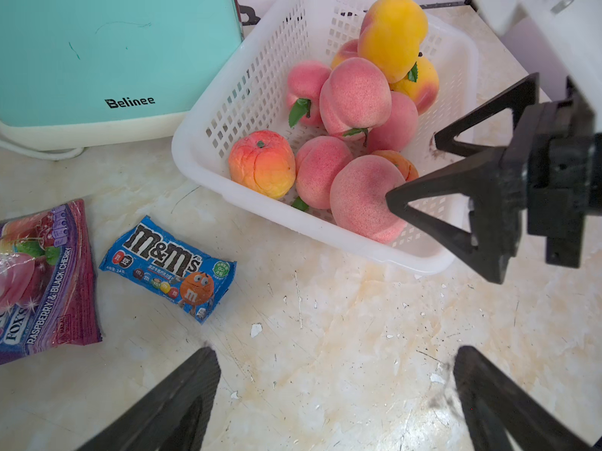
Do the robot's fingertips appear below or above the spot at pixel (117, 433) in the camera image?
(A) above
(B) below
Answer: (A) above
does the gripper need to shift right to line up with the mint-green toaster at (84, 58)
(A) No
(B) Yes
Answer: (A) No
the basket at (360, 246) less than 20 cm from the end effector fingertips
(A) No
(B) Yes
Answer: (B) Yes
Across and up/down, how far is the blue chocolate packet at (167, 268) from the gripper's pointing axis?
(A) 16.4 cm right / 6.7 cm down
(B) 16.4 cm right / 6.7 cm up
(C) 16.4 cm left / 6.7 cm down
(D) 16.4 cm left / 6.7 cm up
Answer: (C) 16.4 cm left / 6.7 cm down
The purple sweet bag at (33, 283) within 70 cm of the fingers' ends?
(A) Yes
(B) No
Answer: (A) Yes
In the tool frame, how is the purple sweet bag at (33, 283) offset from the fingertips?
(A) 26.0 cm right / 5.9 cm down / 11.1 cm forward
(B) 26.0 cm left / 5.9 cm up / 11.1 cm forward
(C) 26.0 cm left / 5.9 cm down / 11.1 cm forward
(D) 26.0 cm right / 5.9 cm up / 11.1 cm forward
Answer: (C) 26.0 cm left / 5.9 cm down / 11.1 cm forward
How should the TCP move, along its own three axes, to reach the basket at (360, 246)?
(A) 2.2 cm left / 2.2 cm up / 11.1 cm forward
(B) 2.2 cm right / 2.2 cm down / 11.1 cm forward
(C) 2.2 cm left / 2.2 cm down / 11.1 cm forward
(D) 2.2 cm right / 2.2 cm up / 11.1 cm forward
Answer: (B) 2.2 cm right / 2.2 cm down / 11.1 cm forward
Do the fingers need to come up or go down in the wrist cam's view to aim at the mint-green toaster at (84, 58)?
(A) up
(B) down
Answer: (A) up
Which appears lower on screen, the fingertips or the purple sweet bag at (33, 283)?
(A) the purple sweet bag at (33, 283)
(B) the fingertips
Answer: (B) the fingertips
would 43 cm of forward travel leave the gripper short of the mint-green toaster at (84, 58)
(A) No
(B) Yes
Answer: (A) No
